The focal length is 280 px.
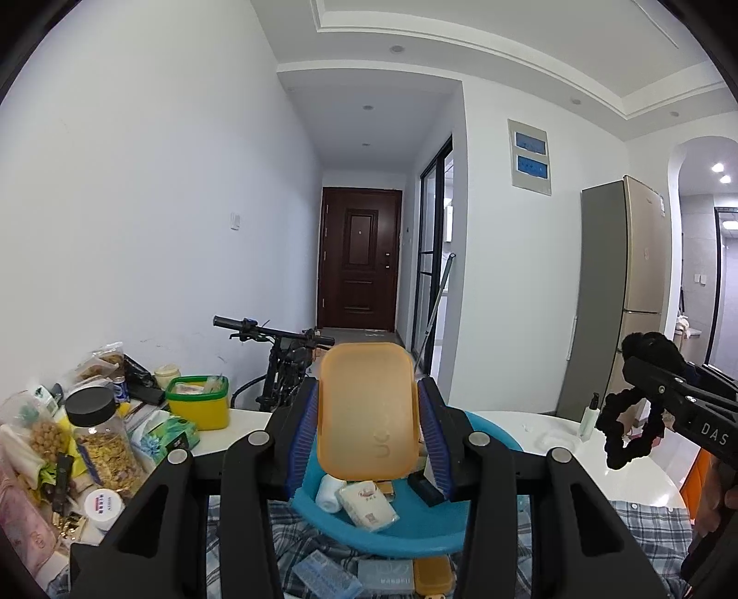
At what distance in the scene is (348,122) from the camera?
2478 mm

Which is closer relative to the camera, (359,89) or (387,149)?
(359,89)

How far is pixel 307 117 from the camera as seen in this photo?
232.7 centimetres

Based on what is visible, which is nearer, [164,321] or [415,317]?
[164,321]

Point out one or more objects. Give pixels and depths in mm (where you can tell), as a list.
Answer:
- blue basin [405,524]: 308 mm
- table [613,485]
- upright orange lid [367,410]: 110 mm

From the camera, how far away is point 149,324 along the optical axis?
2.378 ft

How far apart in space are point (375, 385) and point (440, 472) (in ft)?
0.164

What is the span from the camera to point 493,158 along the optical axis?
151.5cm

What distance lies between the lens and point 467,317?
5.540ft

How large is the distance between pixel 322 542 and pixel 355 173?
172.20 inches

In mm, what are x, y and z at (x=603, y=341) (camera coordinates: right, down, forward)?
(1513, 205, 1350)

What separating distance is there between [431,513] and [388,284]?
398.2 cm

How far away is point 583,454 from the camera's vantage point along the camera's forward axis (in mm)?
410

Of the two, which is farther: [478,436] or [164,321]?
[164,321]

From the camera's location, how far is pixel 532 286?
163.2 centimetres

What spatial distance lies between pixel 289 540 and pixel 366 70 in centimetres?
245.4

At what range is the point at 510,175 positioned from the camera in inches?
59.92

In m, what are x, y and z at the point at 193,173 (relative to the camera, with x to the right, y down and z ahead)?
(-0.699, -0.545, 0.883)
